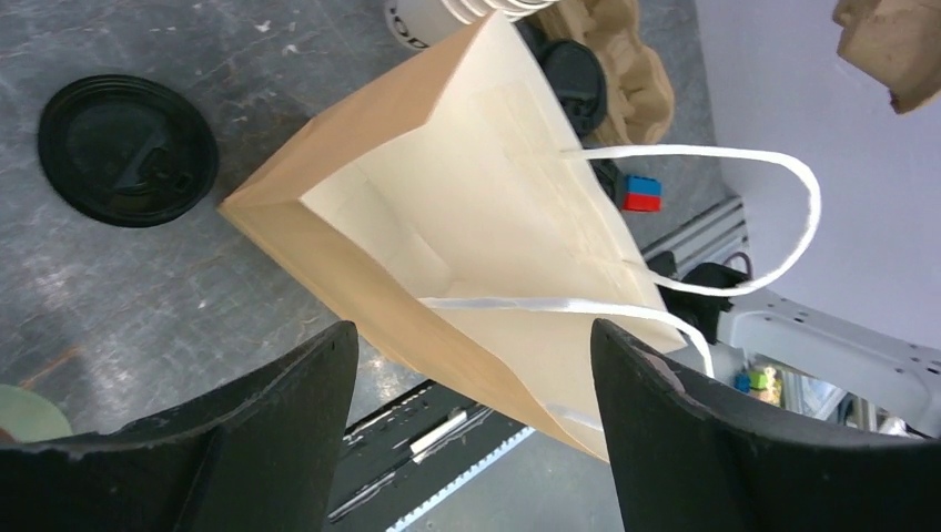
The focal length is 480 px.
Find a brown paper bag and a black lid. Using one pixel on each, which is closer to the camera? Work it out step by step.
Brown paper bag: at (390, 196), depth ≈ 44.2 cm
Black lid: at (129, 152), depth ≈ 30.6 cm
Compare the depths: 30.6 < 44.2
Closer: black lid
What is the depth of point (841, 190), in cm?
67.2
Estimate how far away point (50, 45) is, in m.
0.315
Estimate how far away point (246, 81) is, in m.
0.380
